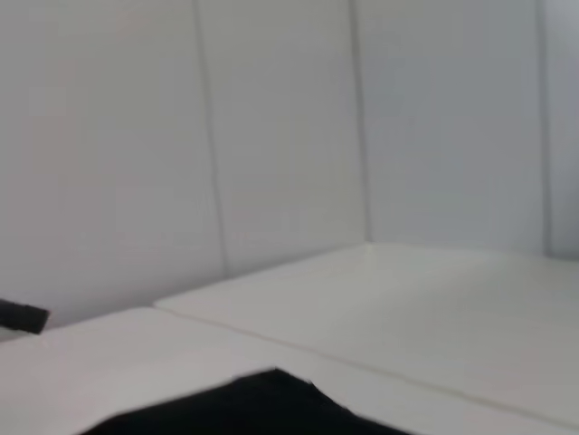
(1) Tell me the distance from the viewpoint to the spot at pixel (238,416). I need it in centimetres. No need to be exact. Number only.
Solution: 46
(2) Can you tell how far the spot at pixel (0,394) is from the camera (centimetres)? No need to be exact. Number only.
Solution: 56
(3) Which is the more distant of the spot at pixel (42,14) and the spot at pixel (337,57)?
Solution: spot at pixel (337,57)
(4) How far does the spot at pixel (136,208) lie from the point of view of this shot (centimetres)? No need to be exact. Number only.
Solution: 92
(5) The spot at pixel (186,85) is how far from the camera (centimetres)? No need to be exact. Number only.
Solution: 96
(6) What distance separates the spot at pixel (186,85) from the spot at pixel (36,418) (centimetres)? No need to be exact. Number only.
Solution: 62
